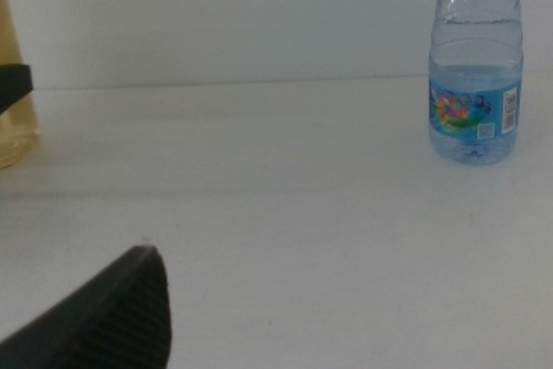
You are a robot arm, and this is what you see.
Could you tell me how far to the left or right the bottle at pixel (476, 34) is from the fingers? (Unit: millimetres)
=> right by 84 millimetres
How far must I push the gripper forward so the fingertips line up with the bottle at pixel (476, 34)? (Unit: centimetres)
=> 35.1 centimetres
